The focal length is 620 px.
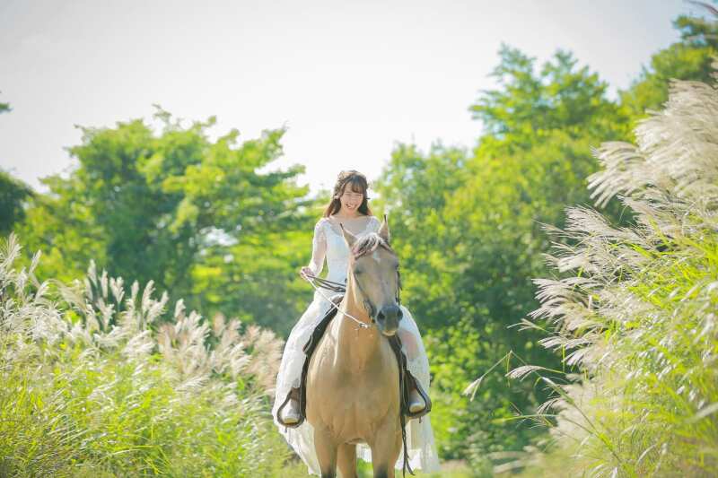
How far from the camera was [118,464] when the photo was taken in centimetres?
601

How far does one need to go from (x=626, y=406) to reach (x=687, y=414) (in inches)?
19.9

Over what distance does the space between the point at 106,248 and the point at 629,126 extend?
1988 cm

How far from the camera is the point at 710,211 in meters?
4.70

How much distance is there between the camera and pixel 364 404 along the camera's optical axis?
481cm

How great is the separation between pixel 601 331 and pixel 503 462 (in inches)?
311

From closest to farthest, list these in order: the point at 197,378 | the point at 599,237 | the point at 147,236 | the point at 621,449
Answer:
1. the point at 621,449
2. the point at 599,237
3. the point at 197,378
4. the point at 147,236

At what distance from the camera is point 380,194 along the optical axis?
21.8 meters

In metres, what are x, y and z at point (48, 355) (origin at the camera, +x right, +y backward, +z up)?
(-3.41, -6.79, -1.28)

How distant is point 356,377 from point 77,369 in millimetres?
3233

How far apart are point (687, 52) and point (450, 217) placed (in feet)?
50.5

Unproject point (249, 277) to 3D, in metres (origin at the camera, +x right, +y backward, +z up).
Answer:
(-4.35, -24.73, -1.54)

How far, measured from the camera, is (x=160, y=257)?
2253 cm

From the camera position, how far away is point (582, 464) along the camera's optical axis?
14.1 ft

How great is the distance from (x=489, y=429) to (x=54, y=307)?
12.5 m

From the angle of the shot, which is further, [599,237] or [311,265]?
[311,265]

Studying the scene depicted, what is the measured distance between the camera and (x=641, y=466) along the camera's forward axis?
4039 millimetres

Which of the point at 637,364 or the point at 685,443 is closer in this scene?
the point at 685,443

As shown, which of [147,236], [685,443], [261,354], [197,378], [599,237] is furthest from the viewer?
[147,236]

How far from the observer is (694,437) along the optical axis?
348cm

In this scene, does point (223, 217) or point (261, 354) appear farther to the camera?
point (223, 217)

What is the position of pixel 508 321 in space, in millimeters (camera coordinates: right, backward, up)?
(4077, -16906, -2253)

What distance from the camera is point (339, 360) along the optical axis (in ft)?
16.0
